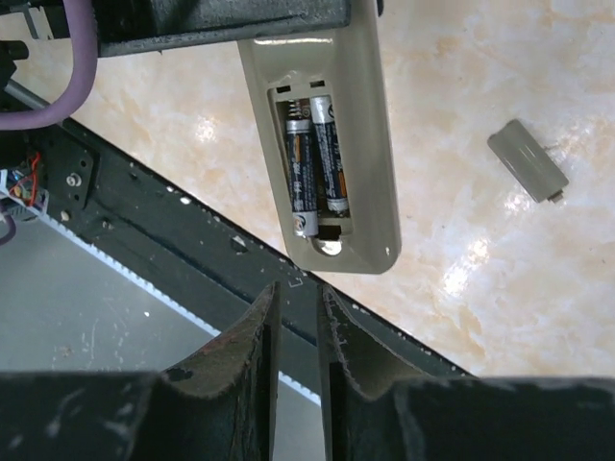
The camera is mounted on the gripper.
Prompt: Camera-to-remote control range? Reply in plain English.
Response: That's 14.1cm.

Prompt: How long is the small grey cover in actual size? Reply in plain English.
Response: Around 6.1cm, longest side.

